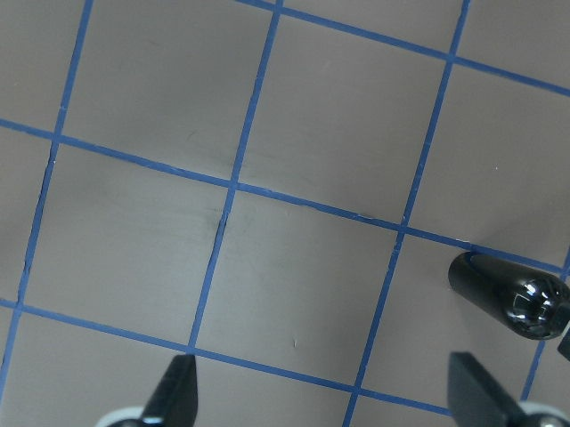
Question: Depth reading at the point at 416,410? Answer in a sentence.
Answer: The point at 416,410 is at a depth of 23.2 inches.

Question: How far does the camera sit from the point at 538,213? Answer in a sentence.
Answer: From where the picture was taken, the point at 538,213 is about 22.6 inches away.

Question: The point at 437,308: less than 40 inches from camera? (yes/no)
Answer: yes

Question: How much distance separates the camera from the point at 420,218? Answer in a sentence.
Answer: The point at 420,218 is at a depth of 22.4 inches.

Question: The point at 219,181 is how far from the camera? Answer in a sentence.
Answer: Relative to the camera, the point at 219,181 sits at a depth of 22.0 inches.

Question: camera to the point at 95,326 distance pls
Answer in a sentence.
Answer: The camera sees the point at 95,326 at a depth of 22.3 inches.

